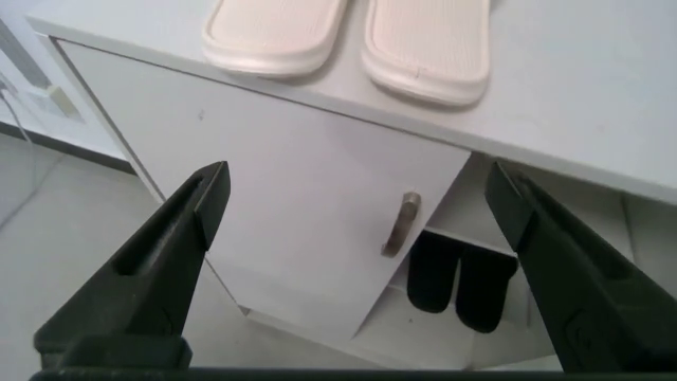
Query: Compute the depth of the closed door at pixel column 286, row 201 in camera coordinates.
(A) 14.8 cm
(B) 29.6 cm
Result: (B) 29.6 cm
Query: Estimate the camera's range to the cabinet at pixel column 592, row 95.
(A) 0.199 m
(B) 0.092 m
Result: (A) 0.199 m
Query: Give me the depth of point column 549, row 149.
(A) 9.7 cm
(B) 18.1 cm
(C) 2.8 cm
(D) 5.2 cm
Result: (B) 18.1 cm
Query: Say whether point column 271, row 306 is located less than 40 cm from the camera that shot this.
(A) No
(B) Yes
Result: (A) No
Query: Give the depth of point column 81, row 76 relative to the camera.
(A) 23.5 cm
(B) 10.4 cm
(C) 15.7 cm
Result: (A) 23.5 cm
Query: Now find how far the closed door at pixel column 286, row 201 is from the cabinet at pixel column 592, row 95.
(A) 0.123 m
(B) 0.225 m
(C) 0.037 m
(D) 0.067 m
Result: (B) 0.225 m
